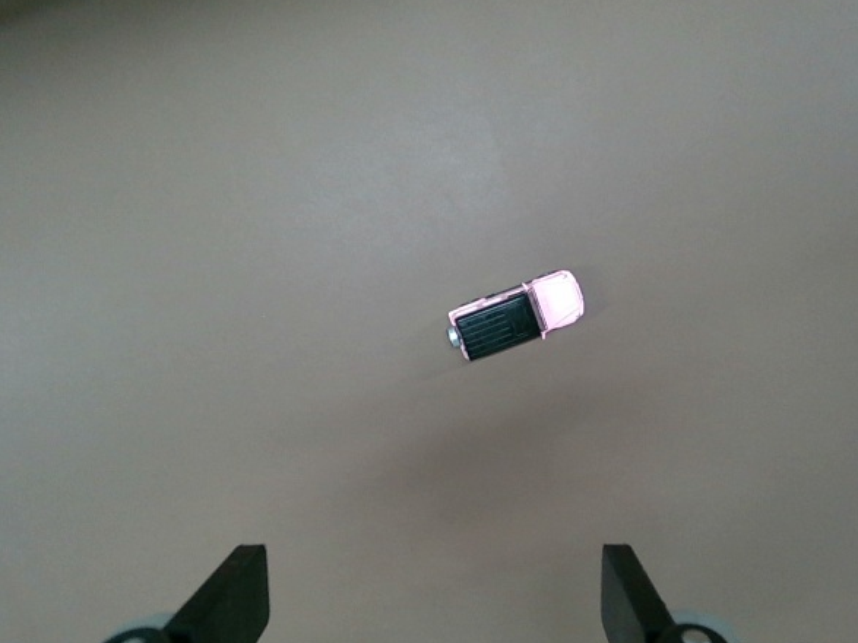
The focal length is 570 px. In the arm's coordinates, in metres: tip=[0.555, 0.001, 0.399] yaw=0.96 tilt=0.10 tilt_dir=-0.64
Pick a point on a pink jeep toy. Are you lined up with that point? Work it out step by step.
Pink jeep toy: pixel (515, 320)
Where the gripper would land: (462, 333)
Gap right in the picture ≈ 0.050 m
Gap up in the picture ≈ 0.011 m
Picture right, in the arm's axes = (cos(yaw), sin(yaw)) = (cos(0.96), sin(0.96)) = (0.574, 0.819)
Picture up, in the arm's axes = (-sin(yaw), cos(yaw)) = (-0.819, 0.574)
Move = gap right × picture right + gap up × picture up = 0.050 × (0.574, 0.819) + 0.011 × (-0.819, 0.574) = (0.020, 0.047) m
Goal = tip + move = (0.555, 0.001) + (0.020, 0.047) = (0.575, 0.048) m
Length of the move = √(0.020² + 0.047²) = 0.051 m
Lined up (within 0.02 m)? 0.051 ≥ 0.02, so no
